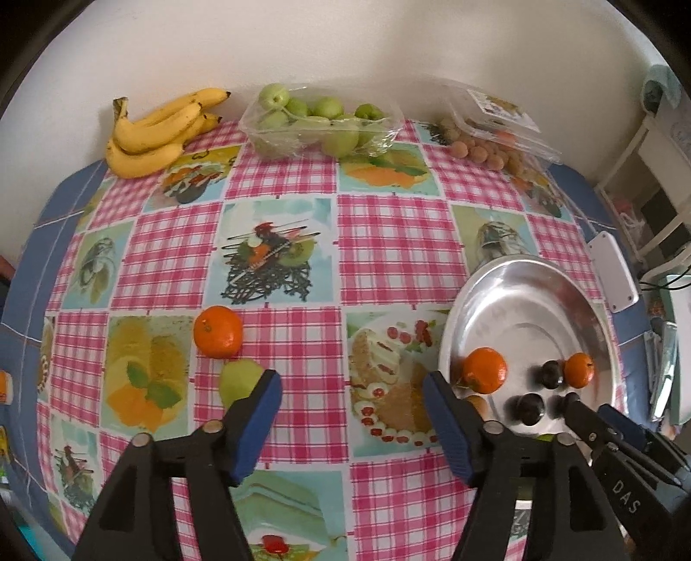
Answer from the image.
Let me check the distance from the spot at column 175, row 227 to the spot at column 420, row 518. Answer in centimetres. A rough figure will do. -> about 36 cm
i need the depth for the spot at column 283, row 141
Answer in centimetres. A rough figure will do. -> about 24 cm
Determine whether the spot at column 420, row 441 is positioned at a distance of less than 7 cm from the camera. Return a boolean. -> false
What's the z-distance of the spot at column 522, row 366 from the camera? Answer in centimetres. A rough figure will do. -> about 20 cm
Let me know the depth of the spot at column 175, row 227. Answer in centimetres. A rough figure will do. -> about 23 cm
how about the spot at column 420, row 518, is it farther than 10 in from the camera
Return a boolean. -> false
